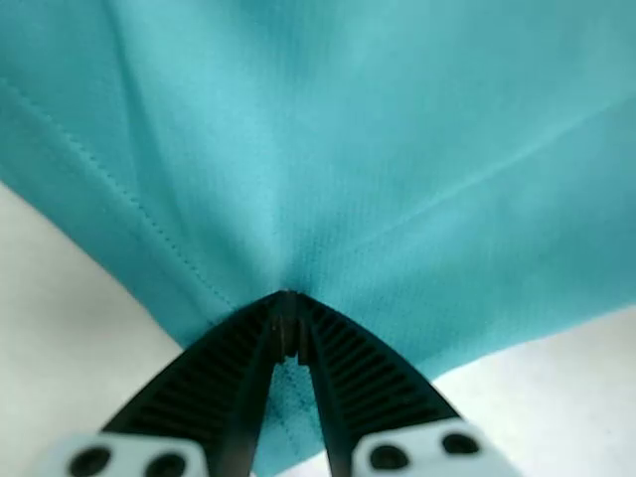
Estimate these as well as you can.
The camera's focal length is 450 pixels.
> Please tell me the depth of the surface at 216,435 as seen from the camera. (Unit: cm) Round it. Don't use digits.
Eight centimetres.
> Please tell me the depth of the surface at 474,244 as seen from the camera. (Unit: cm) Round it. Don't use digits.
Fourteen centimetres.
> Please tell me the depth of the surface at 133,195 as seen from the camera. (Unit: cm) Round it. Don't use digits.
Twelve centimetres.
> Please tell me the depth of the surface at 402,101 as seen from the camera. (Unit: cm) Round it. Don't use digits.
Twelve centimetres.
> Please tell me the depth of the surface at 120,50 as seen from the camera. (Unit: cm) Round it. Don't use digits.
Eleven centimetres.
> Please tell me the depth of the surface at 457,314 as seen from the camera. (Unit: cm) Round it. Don't use digits.
Fourteen centimetres.
> How distant is the surface at 120,50 from the surface at 457,314? (Unit: cm) Round it. Don't use digits.
Twelve centimetres.
